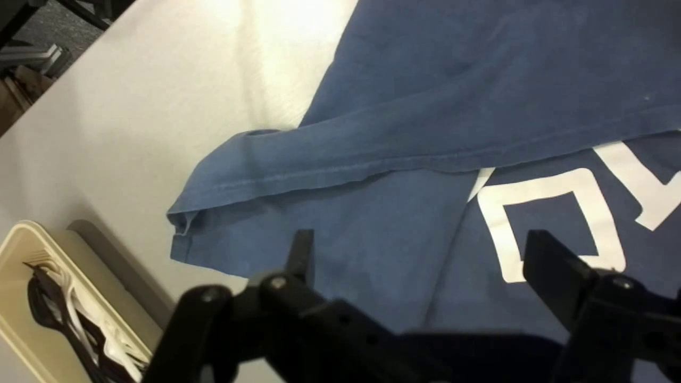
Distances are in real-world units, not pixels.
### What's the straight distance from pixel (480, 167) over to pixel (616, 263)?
4.4in

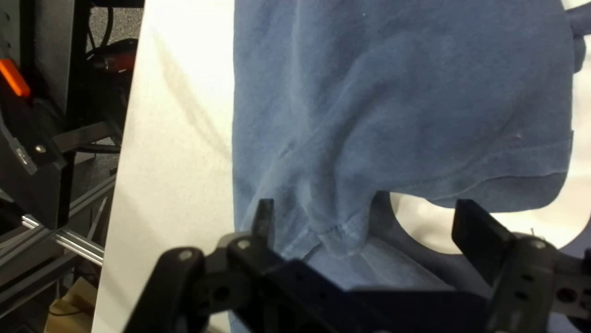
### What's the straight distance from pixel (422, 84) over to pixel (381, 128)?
1.1in

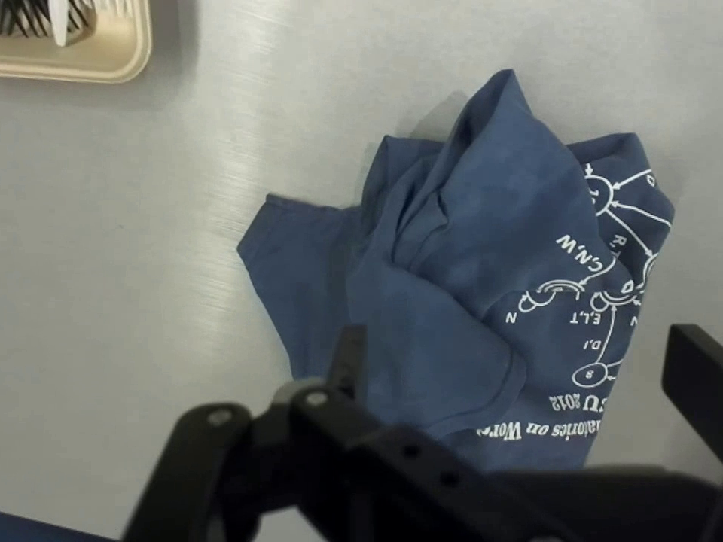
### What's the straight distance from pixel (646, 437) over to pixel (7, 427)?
21.8in

